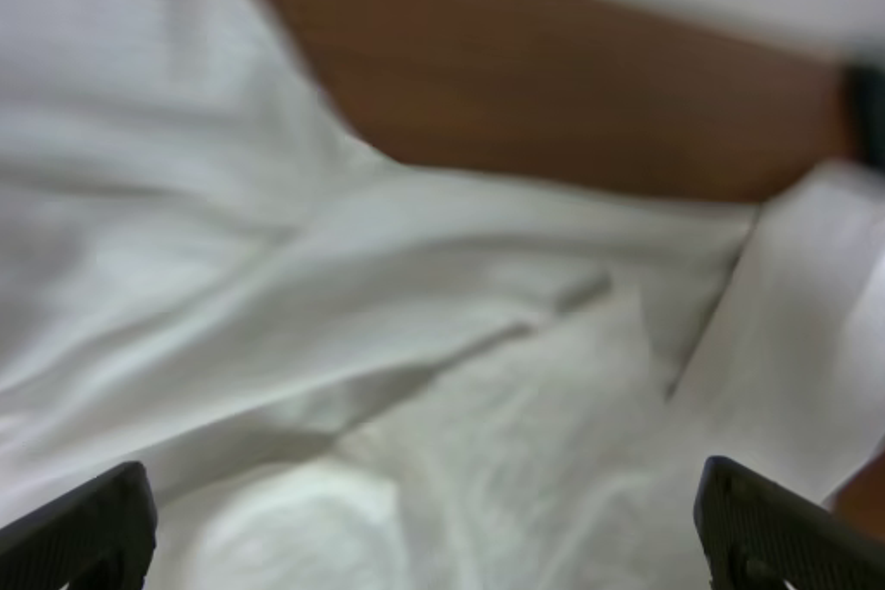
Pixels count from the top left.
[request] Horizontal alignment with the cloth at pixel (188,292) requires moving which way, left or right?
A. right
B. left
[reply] B. left
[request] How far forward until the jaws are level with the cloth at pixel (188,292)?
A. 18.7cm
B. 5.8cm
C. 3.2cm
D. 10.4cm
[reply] D. 10.4cm
